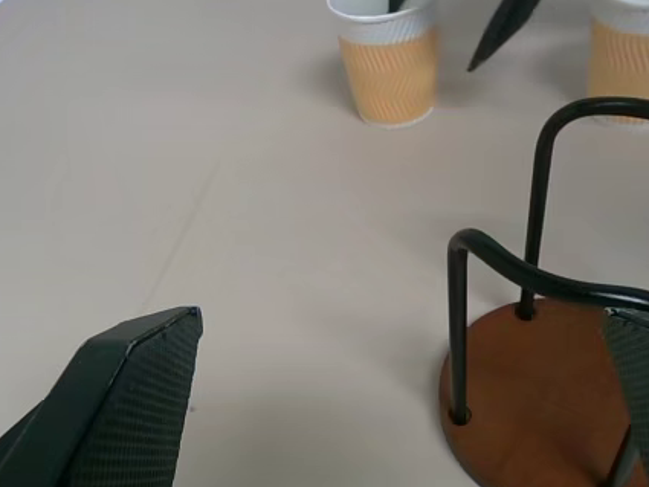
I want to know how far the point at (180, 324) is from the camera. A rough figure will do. 9 cm
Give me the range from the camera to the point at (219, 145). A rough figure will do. 42 cm
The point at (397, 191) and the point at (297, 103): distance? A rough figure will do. 13 cm
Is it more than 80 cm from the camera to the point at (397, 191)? nope
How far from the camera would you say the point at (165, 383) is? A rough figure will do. 9 cm
